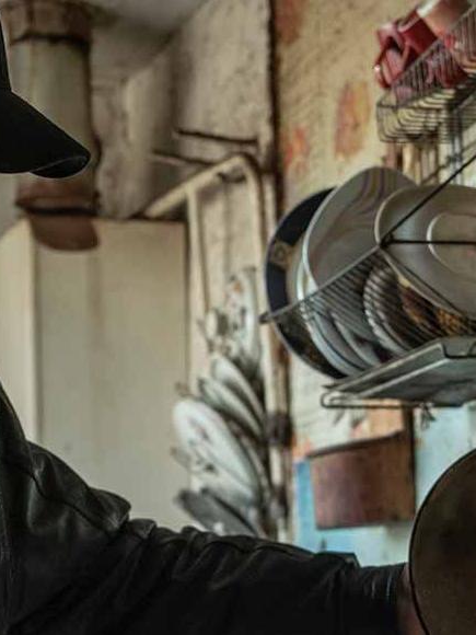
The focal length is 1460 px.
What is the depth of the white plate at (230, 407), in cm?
288.5
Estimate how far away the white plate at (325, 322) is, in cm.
208.8
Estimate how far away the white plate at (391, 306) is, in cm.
189.4
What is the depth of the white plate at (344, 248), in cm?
205.7
